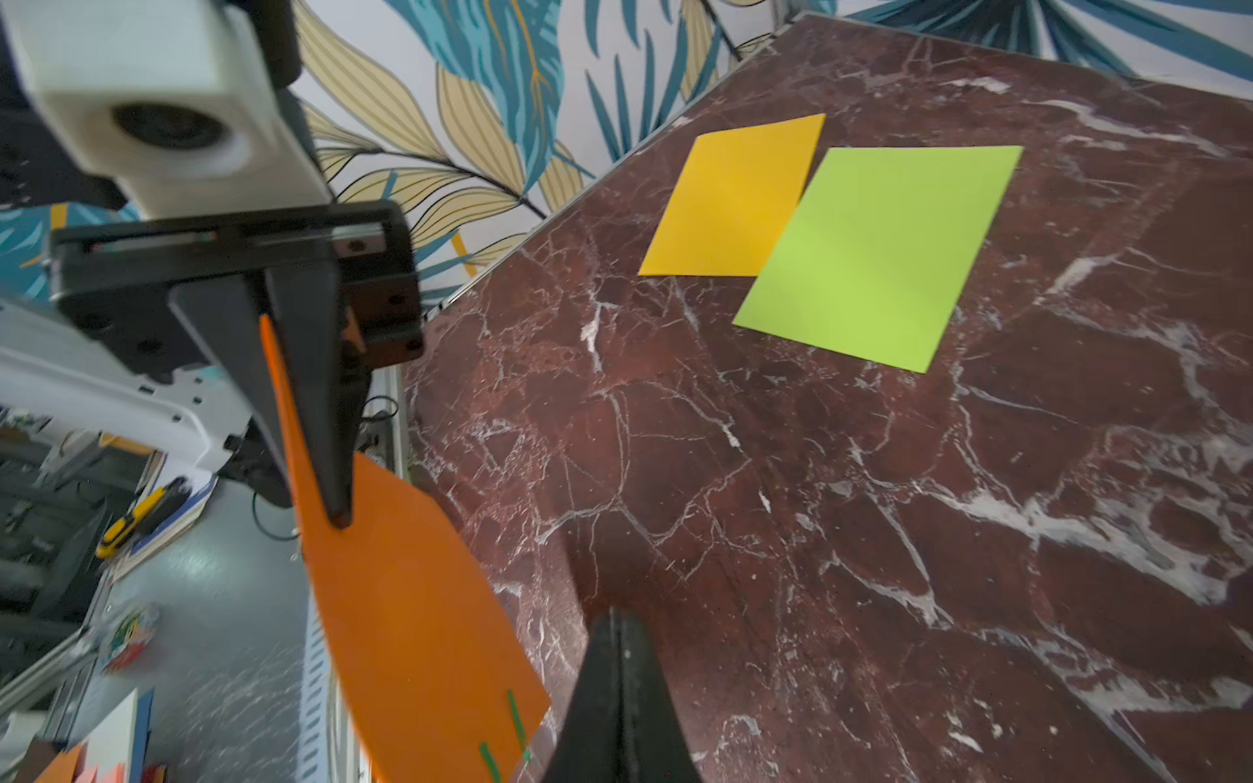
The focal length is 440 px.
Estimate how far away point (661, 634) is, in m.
0.299
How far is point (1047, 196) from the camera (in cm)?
32.4
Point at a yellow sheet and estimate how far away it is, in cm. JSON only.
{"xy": [741, 181], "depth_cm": 48.1}
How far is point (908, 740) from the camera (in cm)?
22.3
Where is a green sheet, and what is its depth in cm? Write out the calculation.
Location: (859, 284)
Edge pixels: (800, 202), (967, 274)
Span in pixels = √((967 - 800)² + (274 - 202)²) = 182 px
Actual span ≈ 15.5 cm
Depth = focal length · actual span / span in pixels = 440 · 15.5 / 182 = 37.5 cm
